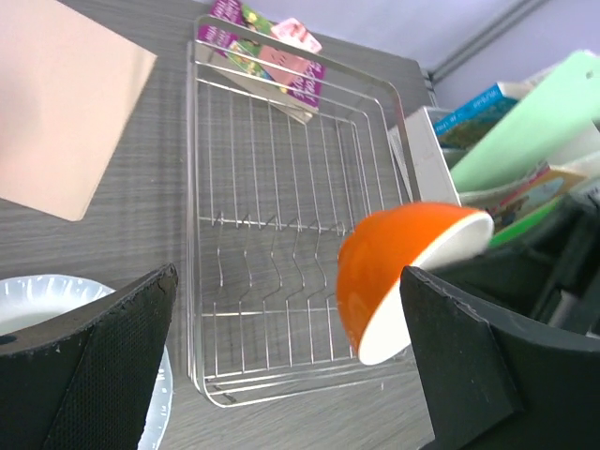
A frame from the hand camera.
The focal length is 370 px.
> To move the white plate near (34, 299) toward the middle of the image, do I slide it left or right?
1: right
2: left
1
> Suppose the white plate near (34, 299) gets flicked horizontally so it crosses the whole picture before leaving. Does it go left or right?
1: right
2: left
1
